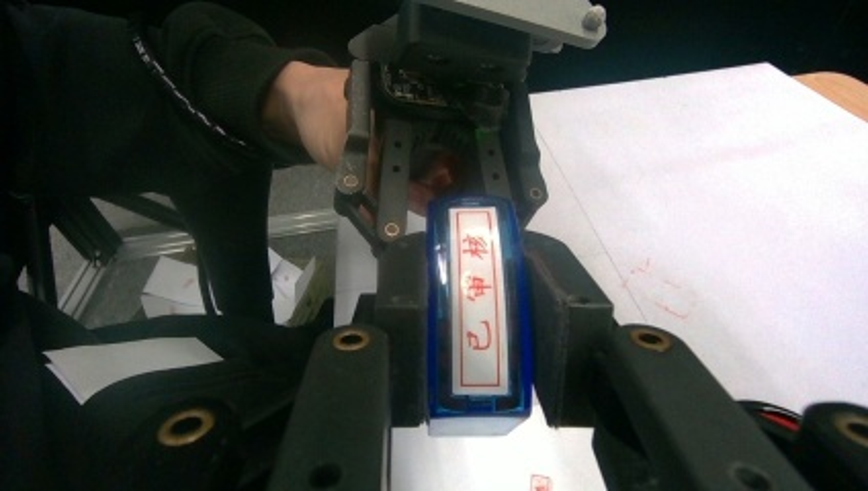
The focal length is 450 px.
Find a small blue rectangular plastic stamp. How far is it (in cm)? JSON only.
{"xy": [480, 365], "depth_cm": 8.5}
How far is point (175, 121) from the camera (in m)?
0.284
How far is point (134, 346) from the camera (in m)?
0.304
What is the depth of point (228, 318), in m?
0.387
